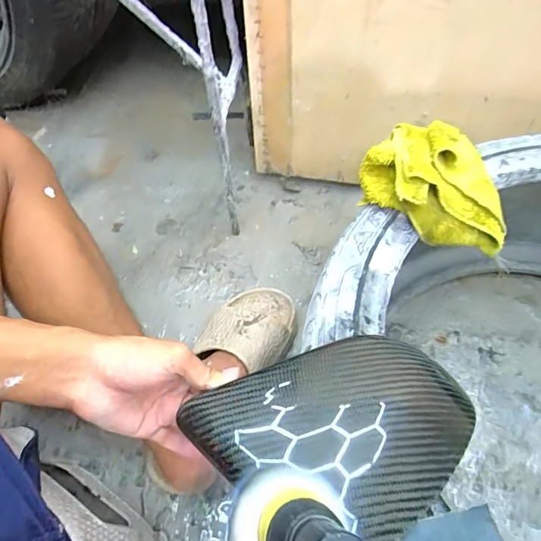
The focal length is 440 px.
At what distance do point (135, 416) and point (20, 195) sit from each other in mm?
264

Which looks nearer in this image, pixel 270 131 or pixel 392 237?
pixel 392 237

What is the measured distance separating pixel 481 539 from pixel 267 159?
0.641 m

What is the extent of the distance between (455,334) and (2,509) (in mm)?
563

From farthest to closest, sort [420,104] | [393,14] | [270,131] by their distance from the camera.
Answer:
[270,131] > [420,104] > [393,14]

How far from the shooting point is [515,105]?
0.606 metres

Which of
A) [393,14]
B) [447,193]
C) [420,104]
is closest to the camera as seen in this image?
[447,193]

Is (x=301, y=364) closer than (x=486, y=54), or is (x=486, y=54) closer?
(x=301, y=364)

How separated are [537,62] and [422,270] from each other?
12.03 inches

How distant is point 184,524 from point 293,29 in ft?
2.167

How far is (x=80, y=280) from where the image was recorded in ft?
1.528

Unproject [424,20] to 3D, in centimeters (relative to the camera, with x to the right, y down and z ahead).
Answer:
(19.4, -31.6, 55.0)

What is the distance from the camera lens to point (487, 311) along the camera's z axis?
642 millimetres

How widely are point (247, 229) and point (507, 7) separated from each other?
47.3cm

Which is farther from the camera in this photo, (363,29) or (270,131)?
(270,131)

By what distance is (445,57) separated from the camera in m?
0.582

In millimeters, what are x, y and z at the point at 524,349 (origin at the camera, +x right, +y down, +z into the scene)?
(353, 110, 606)

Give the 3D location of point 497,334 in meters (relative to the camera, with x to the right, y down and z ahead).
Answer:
(0.323, 0.091, 0.621)

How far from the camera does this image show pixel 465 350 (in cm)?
61.7

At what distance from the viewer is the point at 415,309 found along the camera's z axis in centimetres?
64.2

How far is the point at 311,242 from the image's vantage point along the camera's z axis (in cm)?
73.8

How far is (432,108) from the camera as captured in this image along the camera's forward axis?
2.101 ft

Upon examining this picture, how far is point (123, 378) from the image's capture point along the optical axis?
339 millimetres
